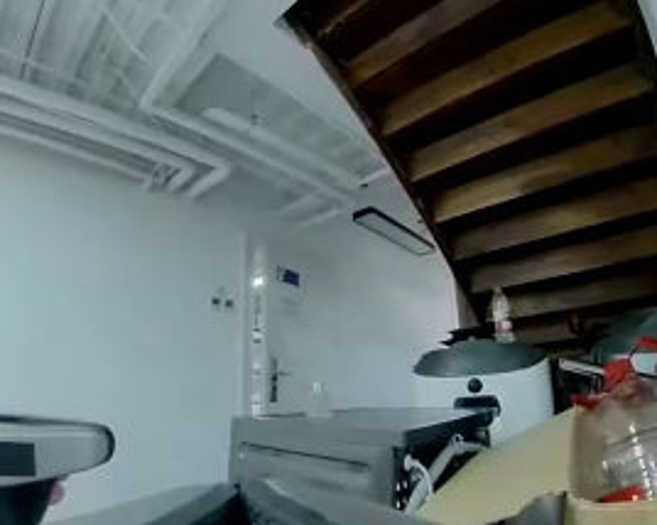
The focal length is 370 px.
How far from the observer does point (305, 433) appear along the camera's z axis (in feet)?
2.525

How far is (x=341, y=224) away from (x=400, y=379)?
67.10 inches

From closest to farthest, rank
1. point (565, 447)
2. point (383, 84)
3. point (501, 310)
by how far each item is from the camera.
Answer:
point (565, 447)
point (501, 310)
point (383, 84)

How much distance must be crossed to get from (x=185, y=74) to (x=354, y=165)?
1565 mm

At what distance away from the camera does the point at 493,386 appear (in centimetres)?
123.2

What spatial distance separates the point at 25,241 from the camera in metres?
1.588

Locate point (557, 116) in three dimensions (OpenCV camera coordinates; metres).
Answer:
(0.985, -0.620, 1.481)

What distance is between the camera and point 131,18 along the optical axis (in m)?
1.455

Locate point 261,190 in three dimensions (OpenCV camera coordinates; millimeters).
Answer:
(-538, -598, 2981)

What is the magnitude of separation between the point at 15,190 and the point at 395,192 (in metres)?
2.918

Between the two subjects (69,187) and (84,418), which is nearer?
(84,418)

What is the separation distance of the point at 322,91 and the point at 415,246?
6.969 feet

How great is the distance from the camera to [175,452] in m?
1.919

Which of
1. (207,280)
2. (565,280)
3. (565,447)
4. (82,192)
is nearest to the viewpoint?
(565,447)

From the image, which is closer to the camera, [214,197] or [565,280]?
[565,280]

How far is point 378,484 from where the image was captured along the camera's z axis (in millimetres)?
621

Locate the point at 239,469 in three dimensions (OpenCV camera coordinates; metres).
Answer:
(-0.221, 0.550, 0.869)

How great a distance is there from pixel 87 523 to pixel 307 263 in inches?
122.92

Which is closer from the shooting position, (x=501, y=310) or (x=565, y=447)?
(x=565, y=447)

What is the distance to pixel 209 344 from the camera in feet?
7.573

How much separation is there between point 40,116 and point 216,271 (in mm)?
1476

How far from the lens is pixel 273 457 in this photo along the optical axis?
0.808m

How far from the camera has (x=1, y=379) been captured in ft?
4.349
